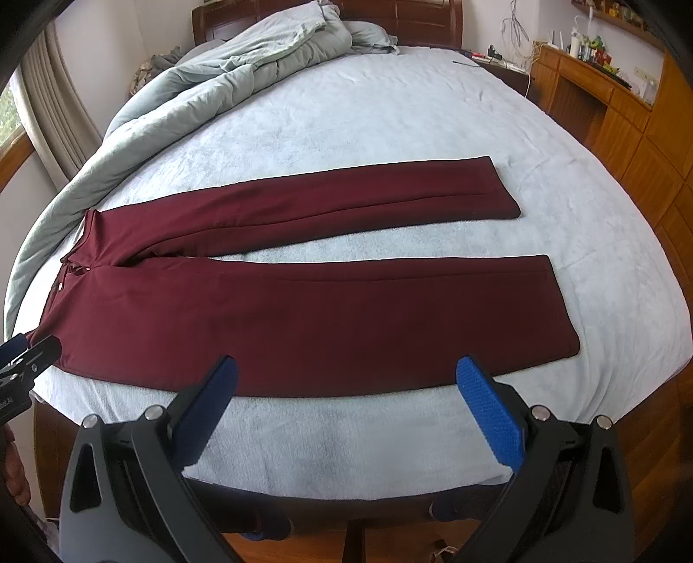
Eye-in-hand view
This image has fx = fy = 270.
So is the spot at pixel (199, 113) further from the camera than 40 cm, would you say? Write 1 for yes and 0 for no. 1
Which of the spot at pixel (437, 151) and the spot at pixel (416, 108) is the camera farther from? the spot at pixel (416, 108)
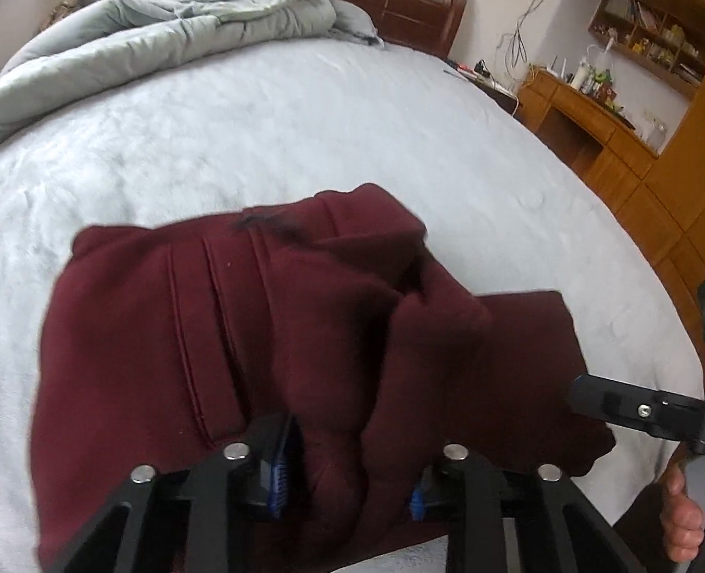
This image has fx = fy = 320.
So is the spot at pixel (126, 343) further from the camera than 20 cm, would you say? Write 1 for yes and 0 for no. 0
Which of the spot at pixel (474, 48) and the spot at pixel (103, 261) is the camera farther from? the spot at pixel (474, 48)
